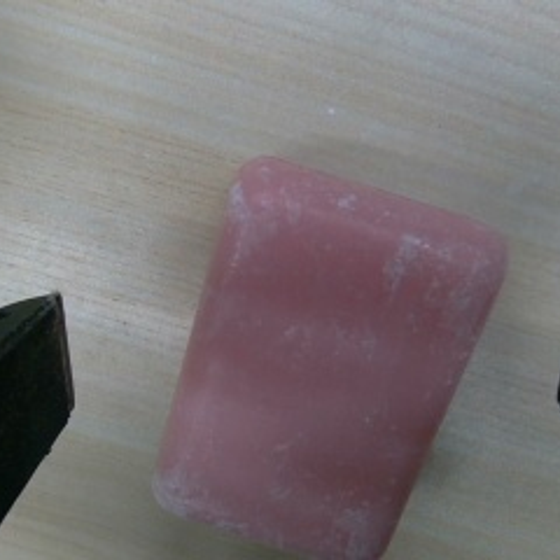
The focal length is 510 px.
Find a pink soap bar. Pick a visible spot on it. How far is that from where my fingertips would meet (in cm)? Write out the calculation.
Where the fingertips would meet: pixel (309, 309), depth ≈ 11.2 cm
Pink soap bar: pixel (358, 274), depth ≈ 9.0 cm
Ahead = object depth - fingertip depth = 9.0 - 11.2 = -2.2 cm
Right of the fingertips ≈ 0.7 cm
Down from the fingertips ≈ -0.7 cm
Total distance = √(ahead² + right² + down²) = √((-2.2)² + 0.7² + (-0.7)²) = 2.4 cm
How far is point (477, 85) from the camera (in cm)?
10.7
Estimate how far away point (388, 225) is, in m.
0.09
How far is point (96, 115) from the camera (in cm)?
11.5
